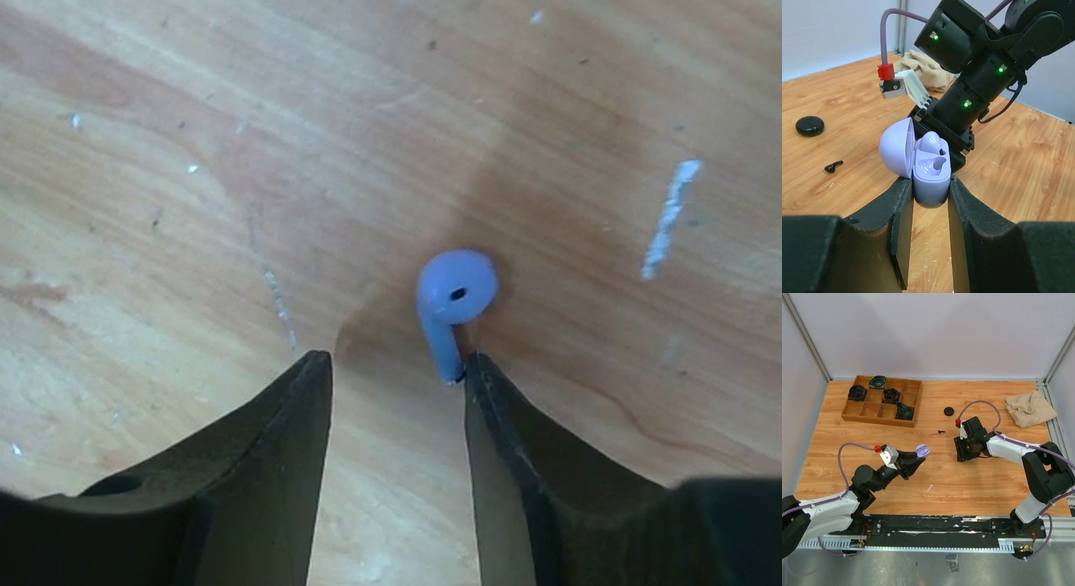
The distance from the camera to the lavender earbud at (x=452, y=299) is 14.0 cm.
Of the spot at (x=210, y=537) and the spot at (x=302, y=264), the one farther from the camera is the spot at (x=302, y=264).
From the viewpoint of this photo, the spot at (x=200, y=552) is 6.2 cm away.
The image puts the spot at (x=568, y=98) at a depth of 12.2 cm.
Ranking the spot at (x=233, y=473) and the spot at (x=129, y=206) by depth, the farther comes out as the spot at (x=129, y=206).
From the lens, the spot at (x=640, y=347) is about 13.9 cm away.
